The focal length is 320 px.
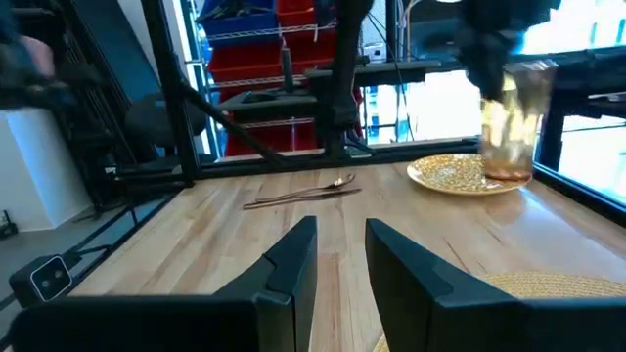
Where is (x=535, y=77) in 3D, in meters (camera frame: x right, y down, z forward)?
(0.337, -0.152, 0.479)

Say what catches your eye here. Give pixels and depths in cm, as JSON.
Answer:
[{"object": "amber tumbler", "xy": [511, 121], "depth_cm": 51.2}]

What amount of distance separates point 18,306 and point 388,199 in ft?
1.74

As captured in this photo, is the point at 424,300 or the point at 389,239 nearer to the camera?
the point at 424,300

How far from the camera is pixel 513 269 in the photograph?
0.36 m

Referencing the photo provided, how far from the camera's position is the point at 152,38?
66.2 centimetres

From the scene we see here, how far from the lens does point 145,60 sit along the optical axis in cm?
263.6

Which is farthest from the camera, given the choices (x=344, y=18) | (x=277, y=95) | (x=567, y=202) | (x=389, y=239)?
(x=277, y=95)

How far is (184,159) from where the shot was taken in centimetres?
77.6

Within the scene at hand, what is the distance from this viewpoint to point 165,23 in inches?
25.82

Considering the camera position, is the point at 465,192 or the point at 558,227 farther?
the point at 465,192

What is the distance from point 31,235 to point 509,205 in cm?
325.7

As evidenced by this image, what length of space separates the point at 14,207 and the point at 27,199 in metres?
0.13

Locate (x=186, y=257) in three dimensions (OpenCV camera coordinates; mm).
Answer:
(-185, 115, 457)

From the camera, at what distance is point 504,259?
1.236 feet

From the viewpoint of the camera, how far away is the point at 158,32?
0.66m

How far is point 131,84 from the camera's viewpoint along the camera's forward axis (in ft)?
8.03

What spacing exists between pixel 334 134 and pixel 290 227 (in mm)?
307
